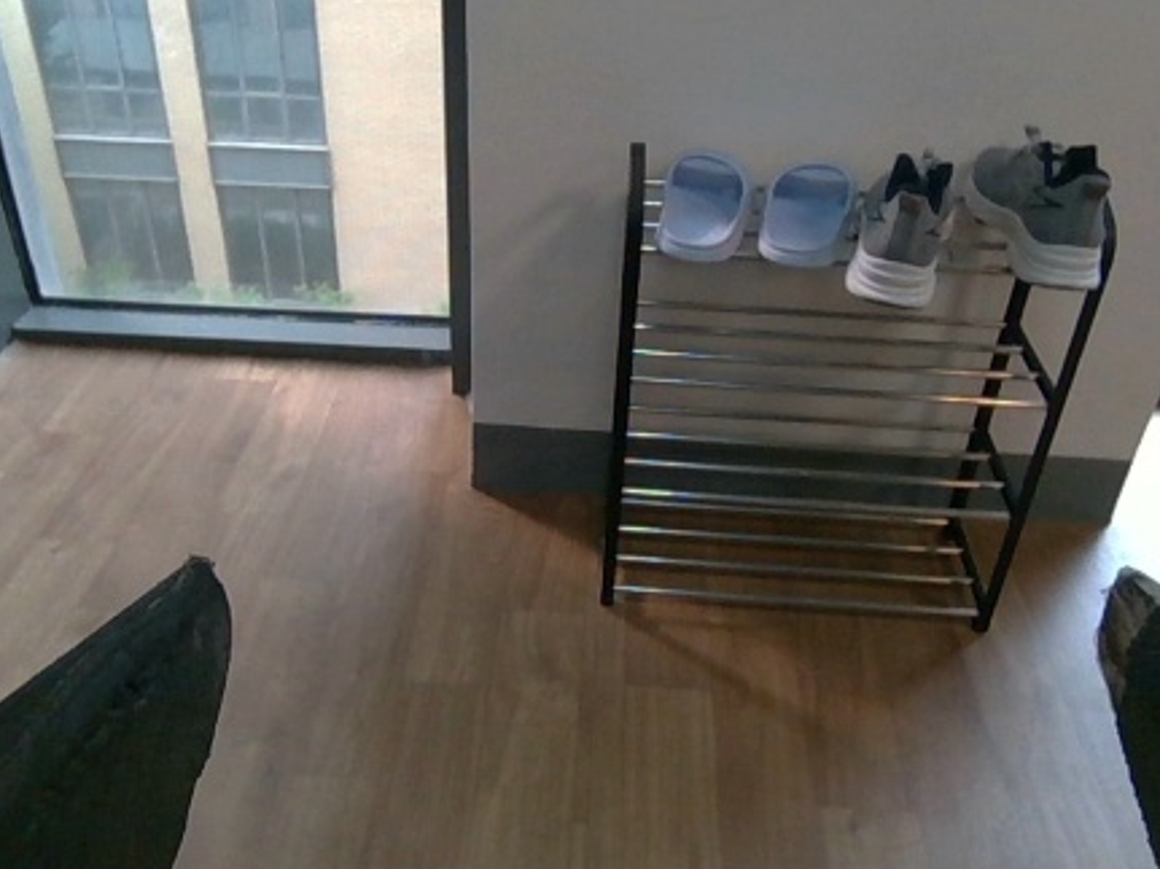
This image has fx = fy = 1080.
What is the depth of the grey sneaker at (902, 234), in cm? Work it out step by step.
True size ~ 14.8 cm
Edges: (887, 303), (919, 165)
Size in pixels = sqrt((919 - 887)**2 + (303 - 165)**2) = 142 px
Distance = focal length * true size / size in pixels = 1080 * 14.8 / 142 = 112.6 cm
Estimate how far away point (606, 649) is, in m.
1.176
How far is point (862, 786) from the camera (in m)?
1.031
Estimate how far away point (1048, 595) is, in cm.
124.3
